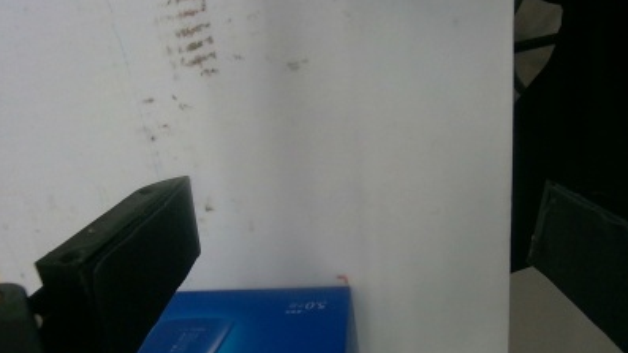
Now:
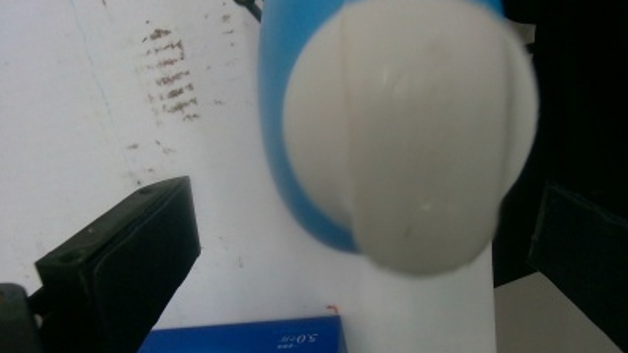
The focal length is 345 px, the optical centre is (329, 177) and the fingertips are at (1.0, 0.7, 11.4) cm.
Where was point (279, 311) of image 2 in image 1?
[288, 277]
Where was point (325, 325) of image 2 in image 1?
[334, 295]
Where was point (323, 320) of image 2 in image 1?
[333, 290]
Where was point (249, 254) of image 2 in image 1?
[260, 218]
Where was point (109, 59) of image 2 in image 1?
[130, 8]
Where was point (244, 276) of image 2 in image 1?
[254, 239]
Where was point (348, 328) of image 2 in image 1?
[357, 299]
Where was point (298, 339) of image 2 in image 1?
[306, 306]
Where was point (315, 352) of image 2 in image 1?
[324, 319]
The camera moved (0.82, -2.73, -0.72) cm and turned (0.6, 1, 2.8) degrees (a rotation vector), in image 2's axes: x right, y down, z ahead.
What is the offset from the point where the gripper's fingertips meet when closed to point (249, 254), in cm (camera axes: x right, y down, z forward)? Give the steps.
Same point in image 1: (260, 218)
Lens distortion: small
With the camera's turn undone = (260, 218) rotated by (-0.6, -1, -2.8) degrees = (256, 225)
Shift in y = 225 − 254 = -29 px
Pixels from centre = 225 − 177 = 48 px
Depth = (focal length × move down − pixels from centre × move ahead) / shift = (345 × (-2.73) − 48 × (-0.72)) / (-29) = (-941.85 − (-34.56)) / (-29) = -907.29 / (-29) = 31.3 cm
Right of the camera = (x − centre x) × depth / focal length = (249 − 329) × 31.3 / 345 = -7.3 cm
Down from the camera = (y − centre y) × depth / focal length = (254 − 177) × 31.3 / 345 = 7.0 cm
From the fingertips = (right, down, depth) − fingertips = (-7.3, 7.0, 31.3) − (1.0, 0.7, 11.4) = (-8.3, 6.3, 19.9) cm
Between the fingers? no
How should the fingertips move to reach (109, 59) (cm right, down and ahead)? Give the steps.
Same point in image 1: (130, 8)
Lens distortion: small
With the camera's turn undone = (130, 8) rotated by (-0.6, -1, -2.8) degrees = (115, 21)
Shift in y = 21 − 59 = -38 px
Pixels from centre = 21 − 177 = -156 px
Depth = (focal length × move down − pixels from centre × move ahead) / shift = (345 × (-2.73) − (-156) × (-0.72)) / (-38) = (-941.85 − 112.32) / (-38) = -1054.17 / (-38) = 27.7 cm
Right of the camera ≈ -17.9 cm
Down from the camera ≈ -9.6 cm
From the fingertips = (right, down, depth) − fingertips = (-17.9, -9.6, 27.7) − (1.0, 0.7, 11.4) = (-18.9, -10.3, 16.3) cm
Between the fingers? no
